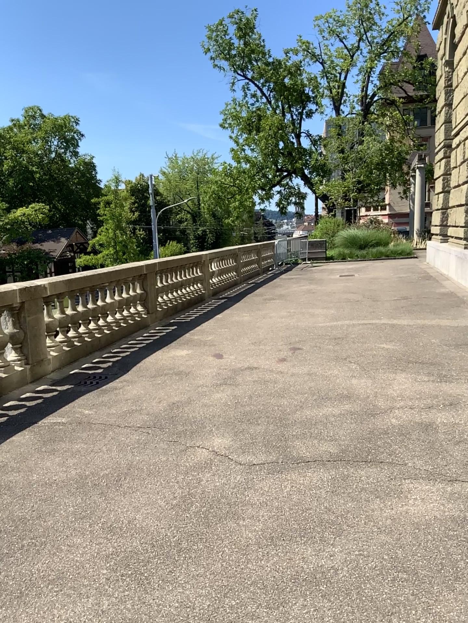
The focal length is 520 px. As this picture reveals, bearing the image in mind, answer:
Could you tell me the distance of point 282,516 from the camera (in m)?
2.69

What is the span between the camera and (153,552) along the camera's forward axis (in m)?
2.46

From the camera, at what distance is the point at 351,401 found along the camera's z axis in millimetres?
4328

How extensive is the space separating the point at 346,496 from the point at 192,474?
944mm

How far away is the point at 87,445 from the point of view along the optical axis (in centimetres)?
376

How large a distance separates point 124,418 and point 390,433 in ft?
6.97

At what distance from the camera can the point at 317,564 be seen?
2.29 metres

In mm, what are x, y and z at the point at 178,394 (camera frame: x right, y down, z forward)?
(-529, 862, 4984)

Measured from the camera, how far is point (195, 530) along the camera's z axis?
2613 millimetres

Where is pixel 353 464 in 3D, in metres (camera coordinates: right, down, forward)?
(0.74, 0.99, 3.19)

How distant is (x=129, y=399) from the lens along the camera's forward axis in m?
4.95

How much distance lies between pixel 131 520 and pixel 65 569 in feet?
1.43

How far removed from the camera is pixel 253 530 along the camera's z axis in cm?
258

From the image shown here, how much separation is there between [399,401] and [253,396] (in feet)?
4.16

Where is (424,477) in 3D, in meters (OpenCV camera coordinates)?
(1.10, 0.99, 2.98)

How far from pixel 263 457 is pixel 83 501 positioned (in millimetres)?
1146

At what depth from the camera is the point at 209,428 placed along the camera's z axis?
3.98 meters
